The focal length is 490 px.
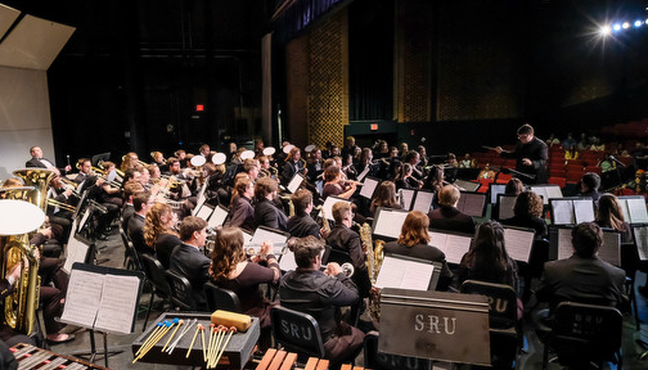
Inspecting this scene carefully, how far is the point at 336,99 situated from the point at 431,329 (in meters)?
13.8

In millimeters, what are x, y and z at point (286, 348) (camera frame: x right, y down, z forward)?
(-302, 1281, 3774)

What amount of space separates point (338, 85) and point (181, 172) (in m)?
7.15

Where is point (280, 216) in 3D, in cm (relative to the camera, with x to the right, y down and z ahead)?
(-57, 41, 632)

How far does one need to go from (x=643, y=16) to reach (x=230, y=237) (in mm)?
22248

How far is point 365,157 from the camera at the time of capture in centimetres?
1018

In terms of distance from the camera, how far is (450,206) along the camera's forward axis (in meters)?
5.75

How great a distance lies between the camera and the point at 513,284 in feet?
14.2

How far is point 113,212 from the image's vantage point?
30.3 feet

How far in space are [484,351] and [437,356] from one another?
24 cm

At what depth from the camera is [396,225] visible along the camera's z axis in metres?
5.59

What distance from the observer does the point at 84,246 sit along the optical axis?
14.5 ft

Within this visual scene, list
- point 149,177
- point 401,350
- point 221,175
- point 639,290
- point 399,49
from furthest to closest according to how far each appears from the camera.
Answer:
point 399,49 > point 221,175 > point 149,177 > point 639,290 > point 401,350

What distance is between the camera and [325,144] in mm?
16077

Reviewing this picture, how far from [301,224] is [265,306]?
152 centimetres

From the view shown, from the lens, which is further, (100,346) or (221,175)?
(221,175)

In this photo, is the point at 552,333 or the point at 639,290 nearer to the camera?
the point at 552,333

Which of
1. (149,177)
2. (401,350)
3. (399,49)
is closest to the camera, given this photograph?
(401,350)

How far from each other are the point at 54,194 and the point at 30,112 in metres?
6.41

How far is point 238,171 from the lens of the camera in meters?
10.2

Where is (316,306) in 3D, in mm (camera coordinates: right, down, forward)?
(-59, 917, 3653)

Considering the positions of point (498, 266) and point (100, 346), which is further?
point (100, 346)

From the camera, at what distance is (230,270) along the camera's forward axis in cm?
396
